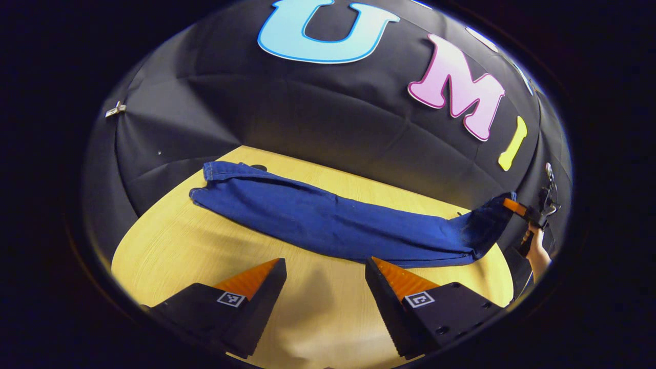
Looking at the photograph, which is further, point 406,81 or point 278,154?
point 278,154

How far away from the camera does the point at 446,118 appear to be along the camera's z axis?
0.323 meters

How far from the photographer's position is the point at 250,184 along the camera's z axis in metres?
0.336

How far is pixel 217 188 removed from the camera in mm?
306

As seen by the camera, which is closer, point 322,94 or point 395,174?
point 322,94

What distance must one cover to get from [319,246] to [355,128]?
1.102ft

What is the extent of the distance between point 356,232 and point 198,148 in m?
0.622

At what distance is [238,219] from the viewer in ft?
0.884

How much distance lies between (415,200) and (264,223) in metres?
0.506

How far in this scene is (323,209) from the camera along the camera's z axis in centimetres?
36.0

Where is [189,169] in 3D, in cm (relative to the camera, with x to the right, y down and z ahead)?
(-51.8, -7.7, 44.9)

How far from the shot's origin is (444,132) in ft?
1.171

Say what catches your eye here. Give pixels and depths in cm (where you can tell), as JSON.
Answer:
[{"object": "dark blue denim jeans", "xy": [328, 225], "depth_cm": 32.1}, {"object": "waist", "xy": [487, 218]}, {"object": "hemmed cuffs", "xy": [210, 171], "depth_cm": 27.0}, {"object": "pale yellow wood-grain table", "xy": [169, 241]}]

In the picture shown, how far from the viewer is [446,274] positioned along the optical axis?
0.278 m

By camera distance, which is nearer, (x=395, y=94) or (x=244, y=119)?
(x=395, y=94)

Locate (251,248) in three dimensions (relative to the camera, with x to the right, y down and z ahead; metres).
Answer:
(-0.124, 0.114, 0.231)

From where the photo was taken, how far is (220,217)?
0.861 feet

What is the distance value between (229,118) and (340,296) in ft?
1.972
